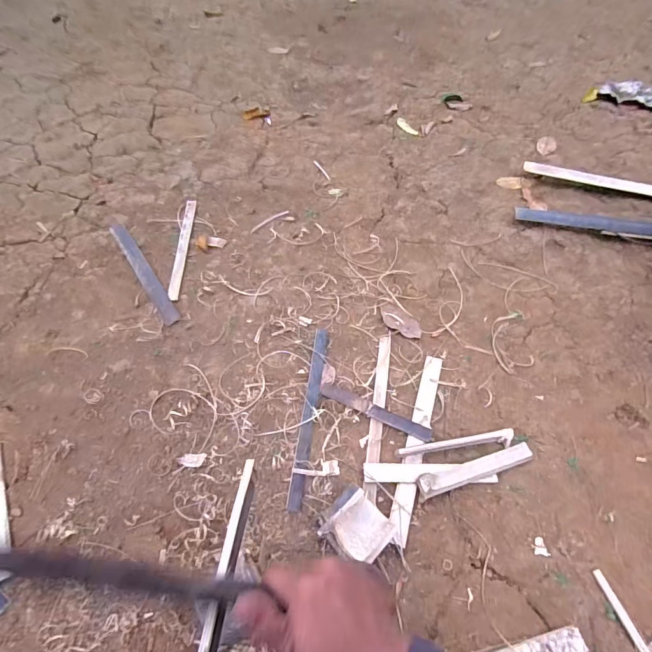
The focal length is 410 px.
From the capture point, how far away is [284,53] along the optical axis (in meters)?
1.769

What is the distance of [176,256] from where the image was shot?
0.948 m

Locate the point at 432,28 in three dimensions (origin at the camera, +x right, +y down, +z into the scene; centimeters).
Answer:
(50.7, -141.9, 194.3)

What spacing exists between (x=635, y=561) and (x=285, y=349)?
25.94 inches

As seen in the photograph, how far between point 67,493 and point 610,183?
1432 mm

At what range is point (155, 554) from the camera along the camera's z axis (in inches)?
22.96

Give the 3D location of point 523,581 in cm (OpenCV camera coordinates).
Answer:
(28.3, 36.7, 58.4)

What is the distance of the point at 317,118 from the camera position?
1.449 m

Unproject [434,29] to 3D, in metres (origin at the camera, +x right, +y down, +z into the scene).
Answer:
(0.517, -1.413, 1.937)

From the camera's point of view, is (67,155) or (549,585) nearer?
(549,585)

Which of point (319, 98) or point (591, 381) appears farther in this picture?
point (319, 98)

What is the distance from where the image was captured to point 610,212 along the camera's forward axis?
1096 mm

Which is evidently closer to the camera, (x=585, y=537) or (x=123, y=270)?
(x=585, y=537)

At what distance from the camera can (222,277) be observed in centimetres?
91.4

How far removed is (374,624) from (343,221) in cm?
93.4

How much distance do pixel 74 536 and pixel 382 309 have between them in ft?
2.192

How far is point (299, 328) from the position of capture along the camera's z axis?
33.55 inches

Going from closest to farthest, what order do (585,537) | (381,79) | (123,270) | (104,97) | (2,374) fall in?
1. (585,537)
2. (2,374)
3. (123,270)
4. (104,97)
5. (381,79)

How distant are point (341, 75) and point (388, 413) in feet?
4.815

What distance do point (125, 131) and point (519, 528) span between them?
1537mm

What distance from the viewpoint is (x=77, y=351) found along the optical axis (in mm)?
783

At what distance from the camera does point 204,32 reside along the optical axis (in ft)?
6.182

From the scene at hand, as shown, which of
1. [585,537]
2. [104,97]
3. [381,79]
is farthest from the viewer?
[381,79]
